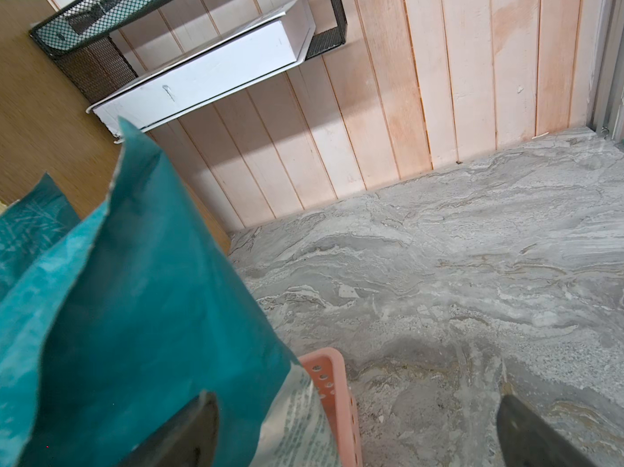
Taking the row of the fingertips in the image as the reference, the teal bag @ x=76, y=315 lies above it.
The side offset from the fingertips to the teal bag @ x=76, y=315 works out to 2.9 inches left.
